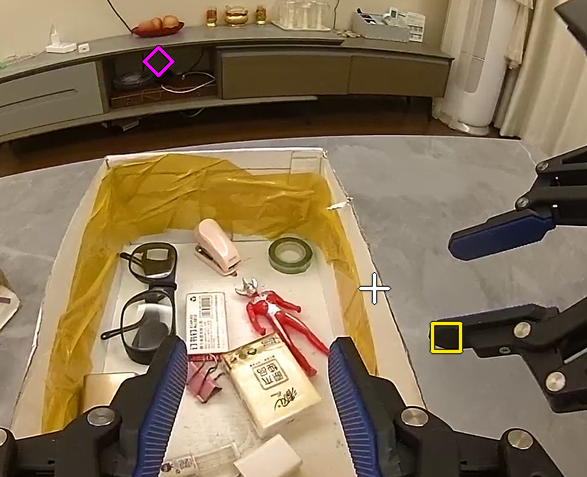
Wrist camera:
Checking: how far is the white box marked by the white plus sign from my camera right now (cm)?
The z-distance from the camera to the white box marked by the white plus sign is 24.9 centimeters.
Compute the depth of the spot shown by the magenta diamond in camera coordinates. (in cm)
From the lens, the spot shown by the magenta diamond is about 155.4 centimeters away.
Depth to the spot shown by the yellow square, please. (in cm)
Along the camera's viewing axis, the spot shown by the yellow square is 15.3 centimeters out.
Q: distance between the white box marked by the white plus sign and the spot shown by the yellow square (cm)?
Taking depth into account, the white box marked by the white plus sign and the spot shown by the yellow square are 9.7 centimeters apart.
